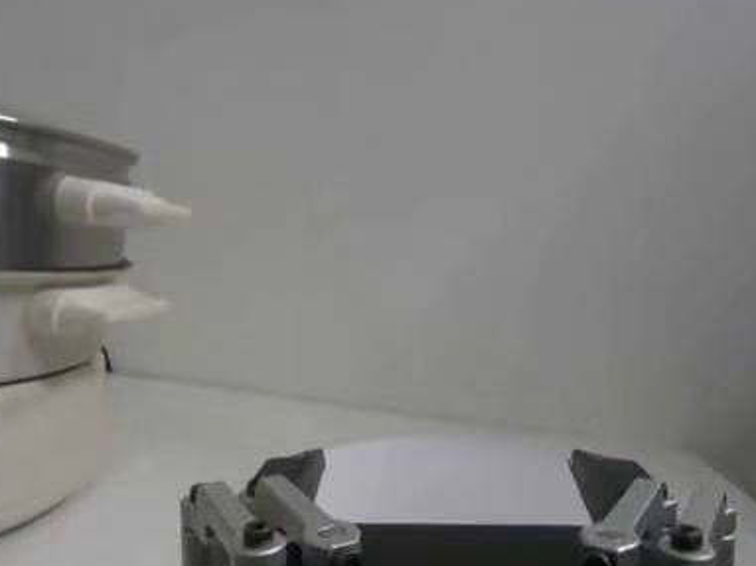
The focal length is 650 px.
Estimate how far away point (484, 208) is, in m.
0.705
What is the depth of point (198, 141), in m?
0.687
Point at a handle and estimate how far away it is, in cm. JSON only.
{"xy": [68, 310], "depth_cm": 34.5}
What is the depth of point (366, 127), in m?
0.688
